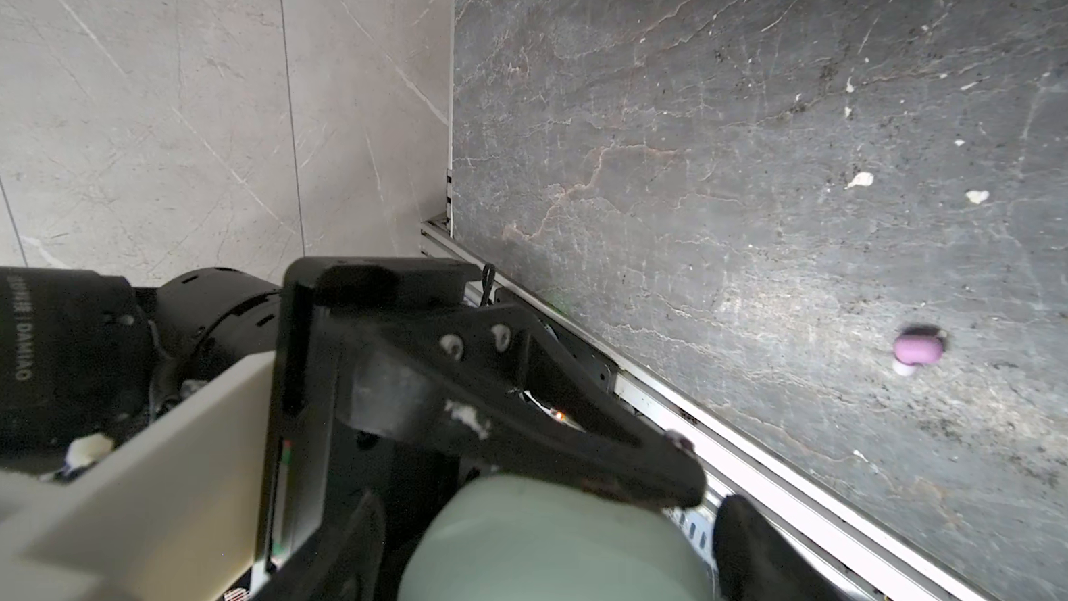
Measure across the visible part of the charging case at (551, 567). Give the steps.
Actual span ≈ 5.7 cm
Edge pixels: (405, 567), (708, 567)
Span in the image = 708 - 405 = 303 px
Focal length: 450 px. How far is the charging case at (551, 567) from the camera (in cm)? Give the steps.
Depth = focal length * actual span / span in the image = 450 * 5.7 / 303 = 8.5 cm
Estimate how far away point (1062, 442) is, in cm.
22.3
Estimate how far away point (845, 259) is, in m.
0.282
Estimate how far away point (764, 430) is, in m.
0.341
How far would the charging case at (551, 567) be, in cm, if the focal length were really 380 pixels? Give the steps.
Depth = focal length * actual span / span in the image = 380 * 5.7 / 303 = 7.1 cm
